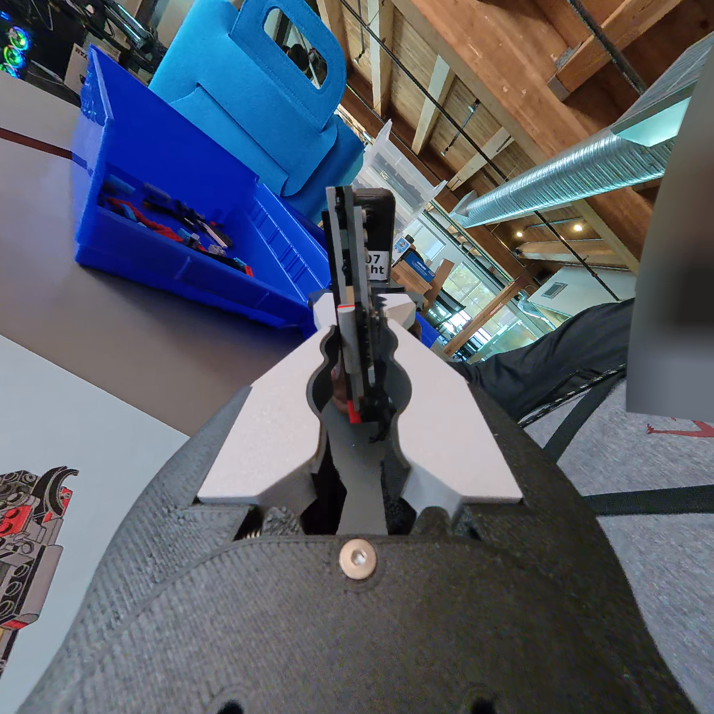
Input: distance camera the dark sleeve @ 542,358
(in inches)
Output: 16.0 inches.
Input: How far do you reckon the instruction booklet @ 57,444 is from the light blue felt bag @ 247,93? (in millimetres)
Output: About 571 millimetres apart.
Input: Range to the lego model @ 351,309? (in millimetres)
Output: Looks like 133 millimetres.
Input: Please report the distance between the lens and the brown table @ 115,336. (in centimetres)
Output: I'd say 19.5 centimetres.
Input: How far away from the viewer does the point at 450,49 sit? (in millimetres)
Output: 2953 millimetres or so.
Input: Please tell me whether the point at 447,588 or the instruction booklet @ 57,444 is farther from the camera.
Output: The instruction booklet @ 57,444, I'd say.
